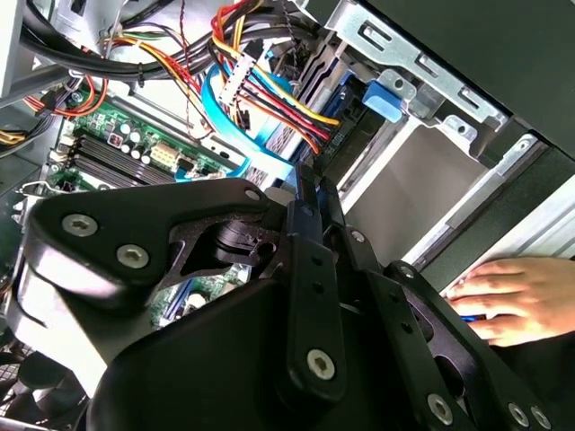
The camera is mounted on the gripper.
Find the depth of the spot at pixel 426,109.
About 15.5 cm.
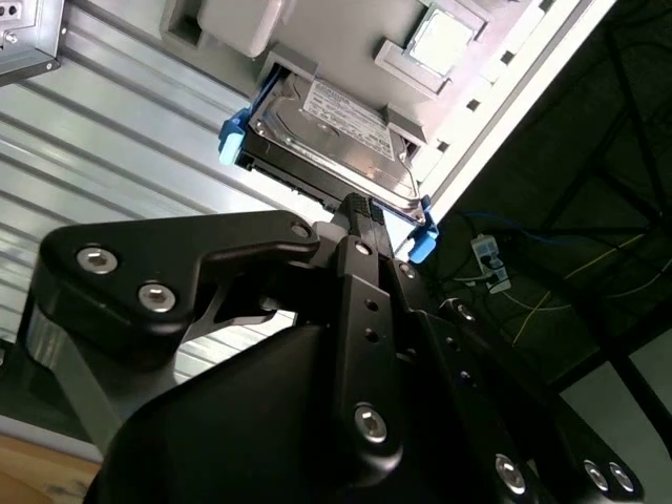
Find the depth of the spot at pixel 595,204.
About 124.6 cm.
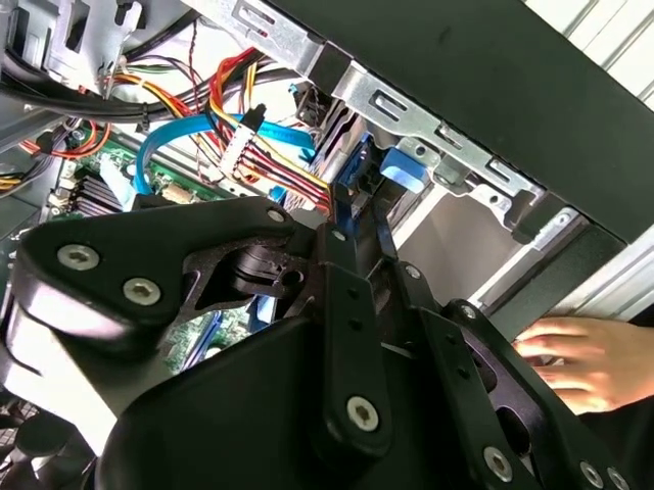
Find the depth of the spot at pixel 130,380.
About 6.7 cm.
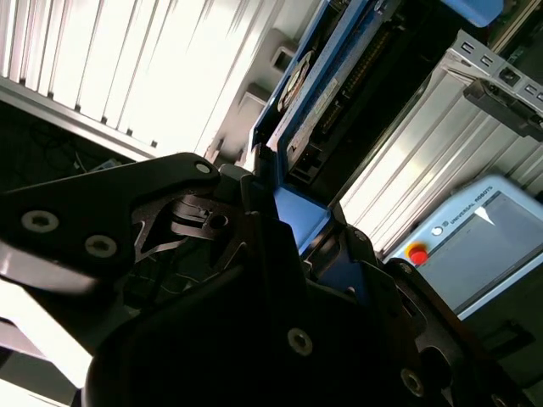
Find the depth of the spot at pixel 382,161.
About 52.9 cm.
